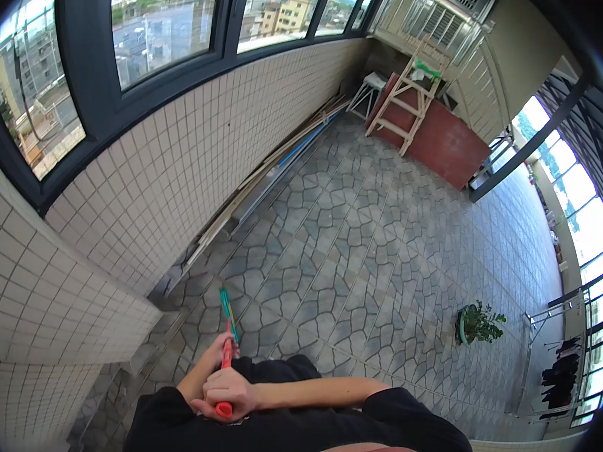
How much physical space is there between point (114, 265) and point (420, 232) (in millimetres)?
2638

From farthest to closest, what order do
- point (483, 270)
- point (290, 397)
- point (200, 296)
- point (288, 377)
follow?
1. point (483, 270)
2. point (200, 296)
3. point (288, 377)
4. point (290, 397)

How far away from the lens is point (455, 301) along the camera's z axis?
200.3cm

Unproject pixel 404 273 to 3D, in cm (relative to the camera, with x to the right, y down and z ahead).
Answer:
(95.4, 42.8, 196.9)

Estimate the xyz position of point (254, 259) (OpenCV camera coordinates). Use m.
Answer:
(-0.343, 0.244, 1.671)

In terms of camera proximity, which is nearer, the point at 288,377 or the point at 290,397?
the point at 290,397

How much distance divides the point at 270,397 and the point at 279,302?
126.2 cm

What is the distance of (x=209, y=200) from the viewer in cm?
144.8

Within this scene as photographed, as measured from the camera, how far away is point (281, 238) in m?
1.813

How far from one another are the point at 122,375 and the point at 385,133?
12.799 ft

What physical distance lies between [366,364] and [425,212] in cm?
187.3

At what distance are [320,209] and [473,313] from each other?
1.858 meters

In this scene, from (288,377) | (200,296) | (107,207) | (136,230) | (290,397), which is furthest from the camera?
(200,296)

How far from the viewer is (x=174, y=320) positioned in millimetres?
1245

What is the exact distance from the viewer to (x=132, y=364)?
0.970 m

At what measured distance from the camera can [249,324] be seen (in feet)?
4.641

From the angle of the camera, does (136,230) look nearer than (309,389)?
No

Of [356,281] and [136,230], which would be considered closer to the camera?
[136,230]

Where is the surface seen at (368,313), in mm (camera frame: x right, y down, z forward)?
(542, 687, 1696)

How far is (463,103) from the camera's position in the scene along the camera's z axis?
7.323 ft

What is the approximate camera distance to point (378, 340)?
1586 millimetres

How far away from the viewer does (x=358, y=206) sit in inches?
87.63

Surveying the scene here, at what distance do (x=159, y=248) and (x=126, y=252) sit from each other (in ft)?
0.985
